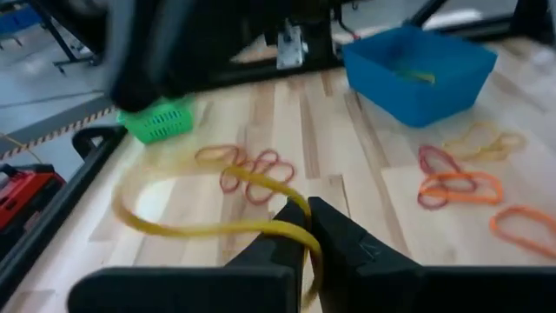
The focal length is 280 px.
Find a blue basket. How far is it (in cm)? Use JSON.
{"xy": [408, 53], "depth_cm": 47.4}
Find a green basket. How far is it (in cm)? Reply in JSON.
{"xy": [165, 121], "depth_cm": 44.5}
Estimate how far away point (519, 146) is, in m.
0.311
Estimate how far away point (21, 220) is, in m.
1.237
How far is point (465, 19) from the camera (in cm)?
55.5
